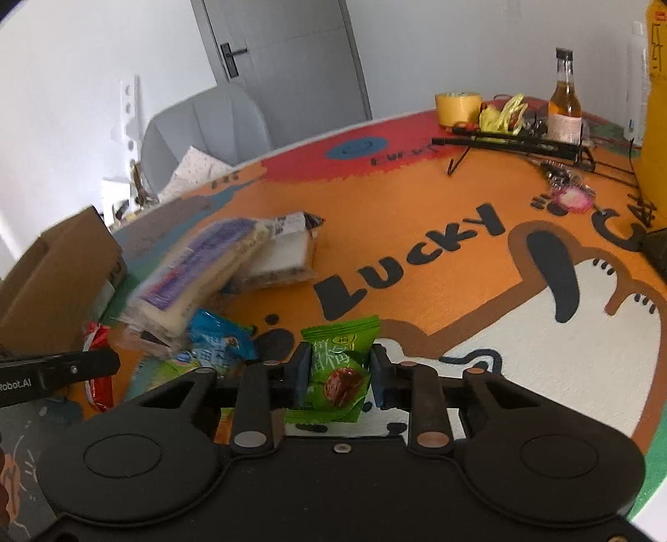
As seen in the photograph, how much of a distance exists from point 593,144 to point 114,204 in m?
2.108

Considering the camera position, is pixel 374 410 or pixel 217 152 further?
pixel 217 152

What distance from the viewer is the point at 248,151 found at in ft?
3.248

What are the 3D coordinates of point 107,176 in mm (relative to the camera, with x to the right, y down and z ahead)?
(-1533, -643, 1537)

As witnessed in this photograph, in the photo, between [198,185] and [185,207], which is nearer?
[185,207]

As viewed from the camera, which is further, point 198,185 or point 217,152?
point 217,152

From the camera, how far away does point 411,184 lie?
32.3cm

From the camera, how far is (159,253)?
350 mm

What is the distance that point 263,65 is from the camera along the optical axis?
1.523 meters

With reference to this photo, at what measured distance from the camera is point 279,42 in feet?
4.794

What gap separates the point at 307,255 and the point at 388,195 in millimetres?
124

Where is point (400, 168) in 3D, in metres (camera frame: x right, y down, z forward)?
(0.071, -0.129, 0.358)

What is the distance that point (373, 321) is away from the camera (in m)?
0.146

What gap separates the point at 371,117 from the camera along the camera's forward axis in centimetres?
191.8

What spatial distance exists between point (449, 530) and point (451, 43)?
48.37 inches

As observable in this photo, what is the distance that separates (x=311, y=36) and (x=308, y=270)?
6.312ft

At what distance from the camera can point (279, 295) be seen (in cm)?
23.8

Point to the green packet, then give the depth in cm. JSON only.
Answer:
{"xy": [340, 367], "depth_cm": 13.0}
